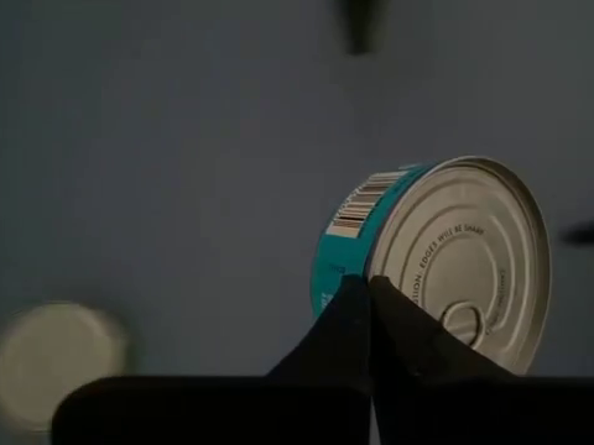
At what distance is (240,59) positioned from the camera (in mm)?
368

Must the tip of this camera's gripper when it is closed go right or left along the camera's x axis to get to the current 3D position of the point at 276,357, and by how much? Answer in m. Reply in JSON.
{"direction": "left", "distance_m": 0.032}

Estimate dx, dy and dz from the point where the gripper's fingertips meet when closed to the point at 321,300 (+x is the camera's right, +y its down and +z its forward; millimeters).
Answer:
(-10, 5, 14)

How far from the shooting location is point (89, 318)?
28.4cm

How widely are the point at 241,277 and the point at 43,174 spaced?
19.0 centimetres

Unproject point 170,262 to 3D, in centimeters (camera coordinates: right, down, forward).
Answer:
(-9.9, 3.2, 32.5)

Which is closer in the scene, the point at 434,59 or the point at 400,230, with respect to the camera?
the point at 400,230

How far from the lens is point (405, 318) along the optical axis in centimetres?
7.8

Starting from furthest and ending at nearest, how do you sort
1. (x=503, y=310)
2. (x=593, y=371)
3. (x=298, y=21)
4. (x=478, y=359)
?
1. (x=298, y=21)
2. (x=593, y=371)
3. (x=503, y=310)
4. (x=478, y=359)

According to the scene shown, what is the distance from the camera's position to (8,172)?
351 mm

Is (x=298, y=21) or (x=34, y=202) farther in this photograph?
(x=298, y=21)

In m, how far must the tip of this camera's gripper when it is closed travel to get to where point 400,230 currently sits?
0.022

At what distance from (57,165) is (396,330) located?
0.360 metres

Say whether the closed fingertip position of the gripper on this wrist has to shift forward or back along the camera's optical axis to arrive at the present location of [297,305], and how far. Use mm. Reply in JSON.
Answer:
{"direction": "forward", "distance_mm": 203}

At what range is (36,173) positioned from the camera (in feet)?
1.145

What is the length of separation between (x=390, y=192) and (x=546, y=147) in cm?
29.2

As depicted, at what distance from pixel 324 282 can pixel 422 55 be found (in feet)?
1.029

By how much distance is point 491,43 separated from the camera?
362 mm

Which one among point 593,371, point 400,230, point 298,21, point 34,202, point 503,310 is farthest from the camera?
point 298,21

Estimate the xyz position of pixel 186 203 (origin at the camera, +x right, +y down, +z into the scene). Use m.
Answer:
(-0.090, -0.015, 0.337)

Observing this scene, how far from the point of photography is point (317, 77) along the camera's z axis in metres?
0.360

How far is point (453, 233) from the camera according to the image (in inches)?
4.95

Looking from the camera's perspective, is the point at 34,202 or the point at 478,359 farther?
the point at 34,202

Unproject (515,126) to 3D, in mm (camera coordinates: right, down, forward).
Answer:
(191, -84, 340)

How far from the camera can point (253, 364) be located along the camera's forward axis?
303 millimetres

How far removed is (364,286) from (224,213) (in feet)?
0.815

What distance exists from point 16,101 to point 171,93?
135 millimetres
